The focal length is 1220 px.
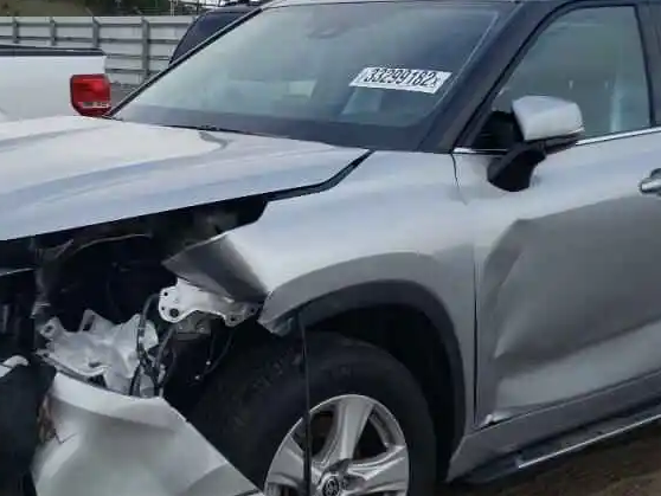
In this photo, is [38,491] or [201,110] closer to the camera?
[38,491]

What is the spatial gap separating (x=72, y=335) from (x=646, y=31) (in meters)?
2.51

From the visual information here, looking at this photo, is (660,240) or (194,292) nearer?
(194,292)

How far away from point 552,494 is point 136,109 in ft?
6.85

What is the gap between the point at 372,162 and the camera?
3519mm

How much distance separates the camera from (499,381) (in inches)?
146

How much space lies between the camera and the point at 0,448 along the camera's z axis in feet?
8.71

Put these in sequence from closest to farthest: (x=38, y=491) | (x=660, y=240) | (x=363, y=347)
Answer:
(x=38, y=491)
(x=363, y=347)
(x=660, y=240)

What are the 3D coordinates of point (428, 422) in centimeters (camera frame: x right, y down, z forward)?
(28, 49, 348)

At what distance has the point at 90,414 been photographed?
107 inches

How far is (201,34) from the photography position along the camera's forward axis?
11.1 metres

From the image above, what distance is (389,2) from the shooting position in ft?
14.6

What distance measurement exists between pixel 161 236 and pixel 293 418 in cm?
57

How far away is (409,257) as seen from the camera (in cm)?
338

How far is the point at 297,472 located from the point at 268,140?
1.11 metres

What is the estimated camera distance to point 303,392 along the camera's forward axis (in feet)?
10.2

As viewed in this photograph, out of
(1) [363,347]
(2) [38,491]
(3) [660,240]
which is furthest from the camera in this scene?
(3) [660,240]

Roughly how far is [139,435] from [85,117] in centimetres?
186

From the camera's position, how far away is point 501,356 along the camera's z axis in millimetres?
3707

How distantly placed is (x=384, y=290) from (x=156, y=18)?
19.6m

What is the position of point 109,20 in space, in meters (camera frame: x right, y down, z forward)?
(-4.30, -4.42, 23.66)

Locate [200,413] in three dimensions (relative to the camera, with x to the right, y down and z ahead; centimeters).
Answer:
(-33, 42, 305)

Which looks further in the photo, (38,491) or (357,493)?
(357,493)
